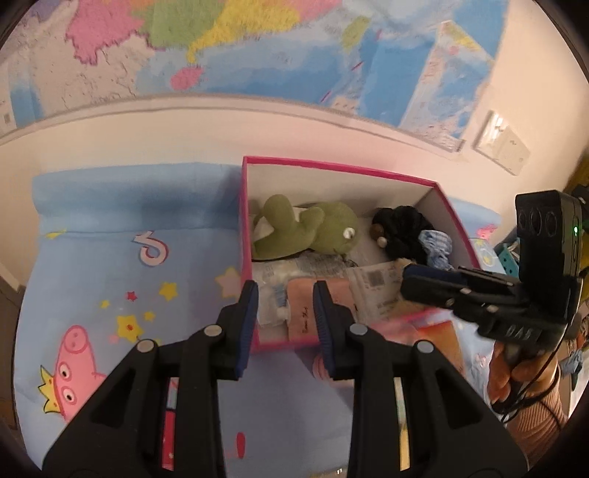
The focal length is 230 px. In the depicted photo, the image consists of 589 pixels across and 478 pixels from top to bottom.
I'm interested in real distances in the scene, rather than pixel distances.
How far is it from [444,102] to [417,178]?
127 millimetres

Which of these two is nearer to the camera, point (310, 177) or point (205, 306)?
point (205, 306)

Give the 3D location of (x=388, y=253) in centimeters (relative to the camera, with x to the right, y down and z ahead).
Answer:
(14.0, 3.0, 28.4)

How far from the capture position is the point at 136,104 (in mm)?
194

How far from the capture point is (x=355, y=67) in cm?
19.5

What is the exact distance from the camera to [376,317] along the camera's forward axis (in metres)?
0.235

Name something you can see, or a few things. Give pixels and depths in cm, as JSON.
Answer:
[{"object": "blue cloth", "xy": [129, 228], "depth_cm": 25.5}]

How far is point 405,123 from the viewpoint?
0.254 meters

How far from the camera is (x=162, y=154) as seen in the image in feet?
0.835

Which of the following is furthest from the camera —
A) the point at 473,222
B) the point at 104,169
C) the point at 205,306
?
the point at 473,222

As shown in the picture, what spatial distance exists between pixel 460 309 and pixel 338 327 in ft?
0.313

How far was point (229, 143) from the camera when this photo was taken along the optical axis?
0.857 ft

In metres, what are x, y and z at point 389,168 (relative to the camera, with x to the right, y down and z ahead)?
(0.162, -0.097, 0.316)

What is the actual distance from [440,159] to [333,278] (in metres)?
0.277

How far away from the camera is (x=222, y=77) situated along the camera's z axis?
195 mm

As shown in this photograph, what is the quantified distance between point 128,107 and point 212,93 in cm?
10.9

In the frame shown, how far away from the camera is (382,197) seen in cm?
29.5

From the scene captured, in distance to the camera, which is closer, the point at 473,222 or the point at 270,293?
the point at 270,293
